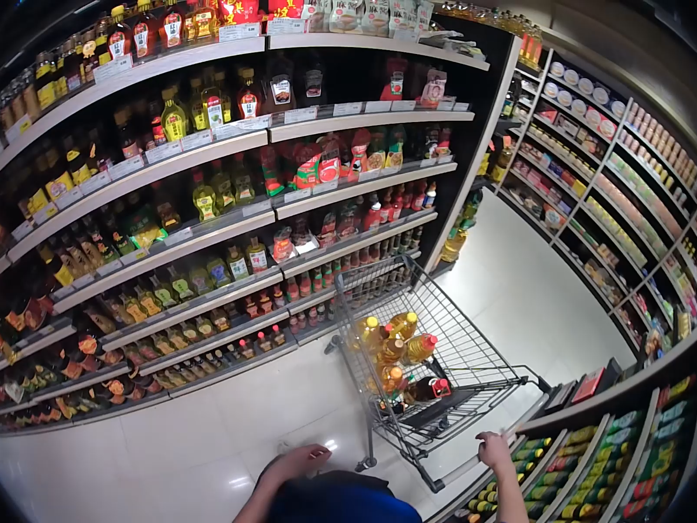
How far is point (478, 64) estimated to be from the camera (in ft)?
2.51

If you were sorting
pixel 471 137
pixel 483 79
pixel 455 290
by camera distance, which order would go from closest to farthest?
pixel 483 79
pixel 471 137
pixel 455 290

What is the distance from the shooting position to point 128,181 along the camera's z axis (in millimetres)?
457

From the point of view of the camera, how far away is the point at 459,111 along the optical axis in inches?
36.49

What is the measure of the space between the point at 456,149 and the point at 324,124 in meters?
0.77

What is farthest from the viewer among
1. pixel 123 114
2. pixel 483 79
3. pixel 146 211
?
pixel 483 79

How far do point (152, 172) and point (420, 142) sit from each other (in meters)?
1.06

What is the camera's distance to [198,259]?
0.84 metres

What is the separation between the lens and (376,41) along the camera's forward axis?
524mm

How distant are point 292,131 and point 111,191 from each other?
19.92 inches

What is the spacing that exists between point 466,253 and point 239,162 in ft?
7.70

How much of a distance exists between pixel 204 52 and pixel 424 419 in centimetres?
124.0

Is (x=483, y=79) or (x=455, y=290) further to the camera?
(x=455, y=290)

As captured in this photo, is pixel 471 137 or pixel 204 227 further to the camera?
pixel 471 137

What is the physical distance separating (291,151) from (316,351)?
128.9cm

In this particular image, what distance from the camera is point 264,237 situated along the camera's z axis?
3.380 ft

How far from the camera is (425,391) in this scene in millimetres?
972

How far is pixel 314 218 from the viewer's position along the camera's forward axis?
1.11m

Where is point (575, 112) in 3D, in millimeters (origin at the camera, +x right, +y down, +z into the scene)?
(2761, -1784, 1971)

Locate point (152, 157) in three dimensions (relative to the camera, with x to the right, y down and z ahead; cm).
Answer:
(-47.2, -24.8, 48.1)

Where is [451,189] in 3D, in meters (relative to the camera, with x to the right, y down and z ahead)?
(0.547, -0.379, 1.313)

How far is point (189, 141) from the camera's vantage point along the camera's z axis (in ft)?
1.69

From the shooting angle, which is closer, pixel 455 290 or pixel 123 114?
pixel 123 114
